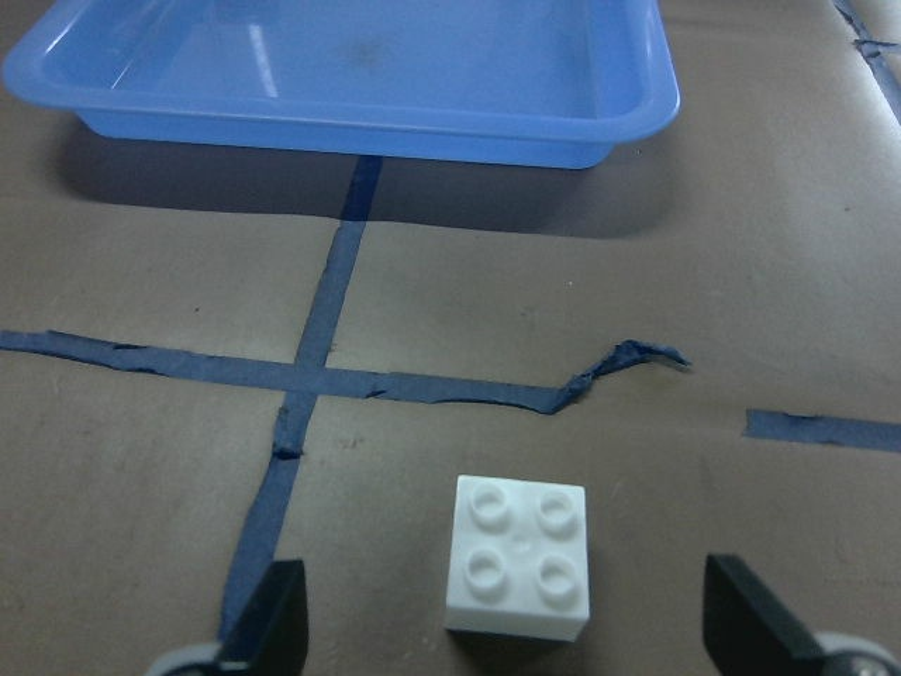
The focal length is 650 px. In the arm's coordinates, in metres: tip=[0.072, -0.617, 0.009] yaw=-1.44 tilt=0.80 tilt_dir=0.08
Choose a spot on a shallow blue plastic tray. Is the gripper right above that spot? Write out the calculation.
Shallow blue plastic tray: pixel (542, 83)
Going straight down, the gripper lands at: (503, 578)
Error right in the picture: about 0.033 m
Error up in the picture: about 0.232 m
Picture right, in the arm's axes = (cos(yaw), sin(yaw)) = (cos(-1.44), sin(-1.44)) = (0.130, -0.991)
Picture up, in the arm's axes = (-sin(yaw), cos(yaw)) = (0.991, 0.130)
Move = error right * picture right + error up * picture up = 0.033 * (0.130, -0.991) + 0.232 * (0.991, 0.130) = (0.234, -0.003) m
New position = tip + move = (0.072, -0.617) + (0.234, -0.003) = (0.306, -0.620) m
Distance to move = sqrt(0.234^2 + (-0.003)^2) = 0.234 m
Lined up (within 0.02 m)? 0.234 >= 0.02, so no
